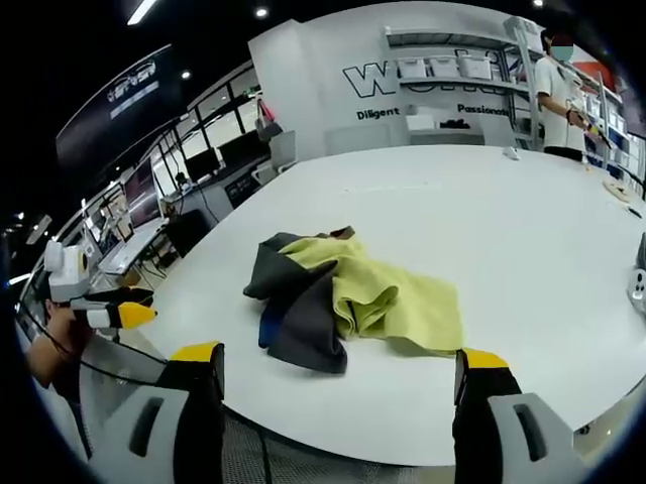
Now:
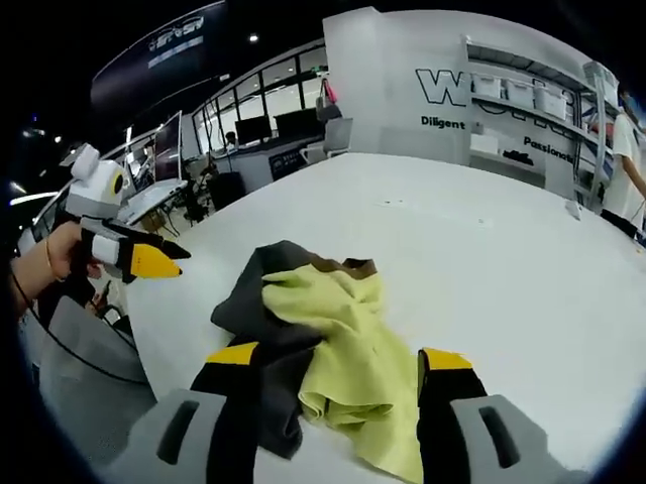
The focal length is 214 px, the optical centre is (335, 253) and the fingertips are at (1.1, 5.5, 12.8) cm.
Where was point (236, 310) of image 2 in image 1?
[266, 278]
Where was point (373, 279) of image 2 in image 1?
[354, 239]
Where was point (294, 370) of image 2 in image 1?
[324, 291]
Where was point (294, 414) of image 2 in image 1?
[334, 333]
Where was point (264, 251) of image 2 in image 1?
[268, 243]
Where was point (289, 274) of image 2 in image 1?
[297, 242]
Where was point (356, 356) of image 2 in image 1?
[361, 270]
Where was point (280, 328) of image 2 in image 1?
[305, 271]
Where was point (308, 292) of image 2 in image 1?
[316, 246]
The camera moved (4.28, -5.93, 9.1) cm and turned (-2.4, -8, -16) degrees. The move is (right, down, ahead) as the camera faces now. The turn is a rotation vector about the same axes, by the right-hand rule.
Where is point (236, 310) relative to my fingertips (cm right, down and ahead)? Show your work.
Same point in image 1: (266, 278)
Lens distortion: too large to triangulate
Depth by eye ~ 19.0 cm
Right of the camera ~ -9.8 cm
Down from the camera ~ 5.6 cm
Offset = (right, down, depth) - fingertips = (-9.8, 5.6, 19.0) - (1.1, 5.5, 12.8) = (-10.9, 0.1, 6.2) cm
Would closing now pinch that exact spot? no
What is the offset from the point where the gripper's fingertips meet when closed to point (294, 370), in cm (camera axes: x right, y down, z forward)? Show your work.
Same point in image 1: (324, 291)
Lens distortion: too large to triangulate
Depth by eye ~ 14.7 cm
Right of the camera ~ -3.2 cm
Down from the camera ~ 9.2 cm
Offset = (right, down, depth) - fingertips = (-3.2, 9.2, 14.7) - (1.1, 5.5, 12.8) = (-4.3, 3.7, 1.9) cm
Would closing now pinch that exact spot? no
